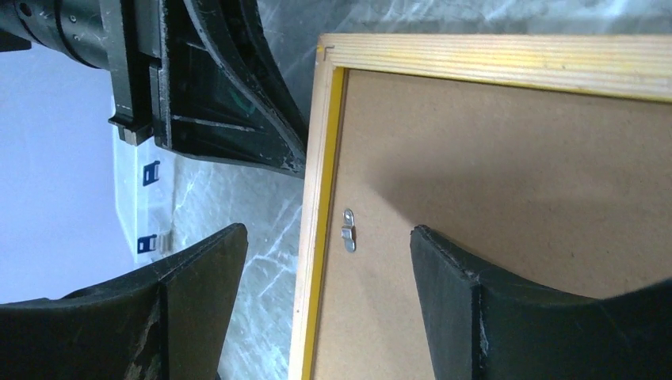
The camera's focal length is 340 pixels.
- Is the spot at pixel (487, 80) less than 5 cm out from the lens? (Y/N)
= N
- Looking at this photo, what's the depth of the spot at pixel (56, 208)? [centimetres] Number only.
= 54.0
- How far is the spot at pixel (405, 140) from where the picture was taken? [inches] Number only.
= 6.0
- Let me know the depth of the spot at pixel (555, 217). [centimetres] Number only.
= 11.4
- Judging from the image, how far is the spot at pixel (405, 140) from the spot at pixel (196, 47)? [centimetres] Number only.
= 11.0
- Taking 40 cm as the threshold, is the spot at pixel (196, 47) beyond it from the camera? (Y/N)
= N
